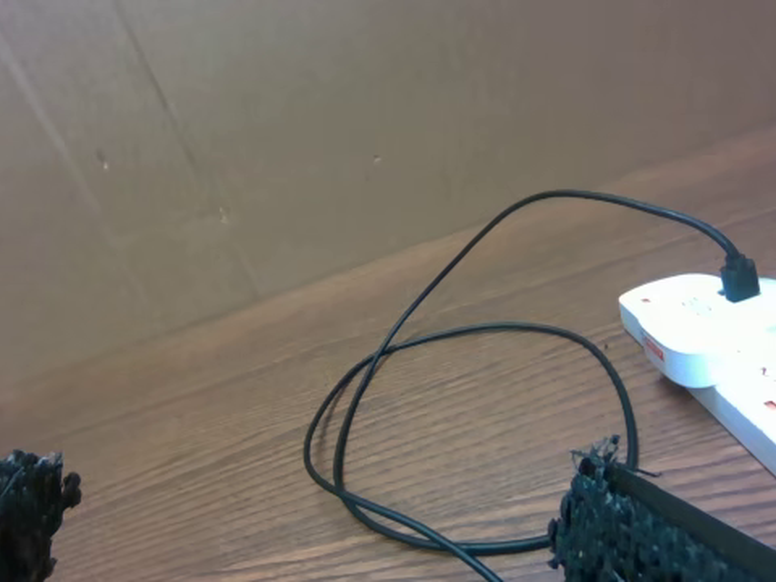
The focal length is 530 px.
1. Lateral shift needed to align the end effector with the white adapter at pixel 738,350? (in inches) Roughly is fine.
Best guess: 8 in right.
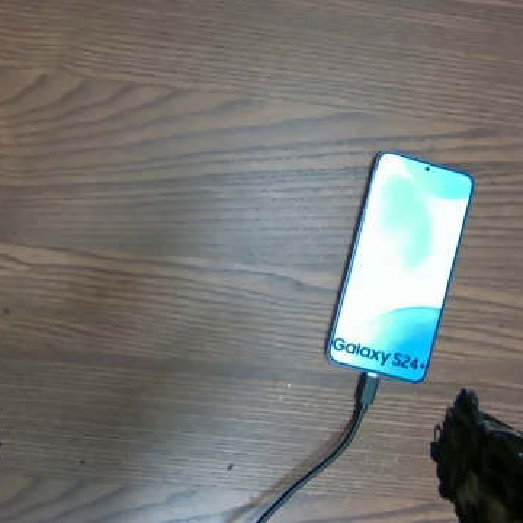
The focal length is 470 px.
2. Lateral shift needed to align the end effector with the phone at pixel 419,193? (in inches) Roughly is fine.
Best guess: 6 in right.
